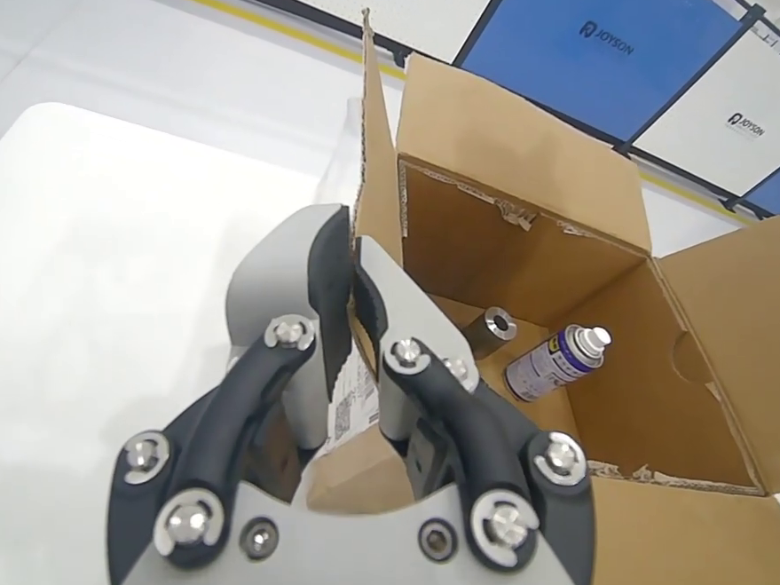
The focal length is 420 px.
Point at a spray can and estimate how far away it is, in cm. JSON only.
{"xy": [573, 352], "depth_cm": 37.0}
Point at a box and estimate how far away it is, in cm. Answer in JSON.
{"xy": [743, 382], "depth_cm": 33.3}
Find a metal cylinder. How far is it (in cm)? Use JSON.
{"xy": [494, 327], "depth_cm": 39.9}
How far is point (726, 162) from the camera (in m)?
3.075
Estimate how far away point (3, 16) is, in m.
1.456
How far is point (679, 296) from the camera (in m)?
0.401
